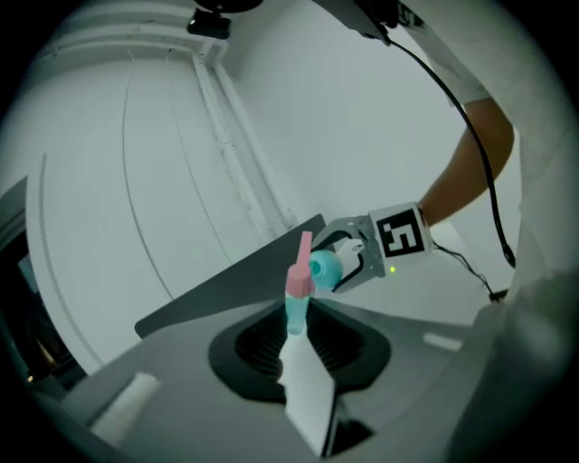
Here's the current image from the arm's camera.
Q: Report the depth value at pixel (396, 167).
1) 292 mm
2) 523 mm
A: 2
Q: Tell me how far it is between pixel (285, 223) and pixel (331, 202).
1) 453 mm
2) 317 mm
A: 2
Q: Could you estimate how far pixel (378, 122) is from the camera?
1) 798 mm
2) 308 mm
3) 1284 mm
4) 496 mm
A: 4
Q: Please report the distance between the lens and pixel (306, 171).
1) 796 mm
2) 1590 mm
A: 1
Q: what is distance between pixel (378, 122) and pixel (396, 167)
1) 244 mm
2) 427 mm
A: 1
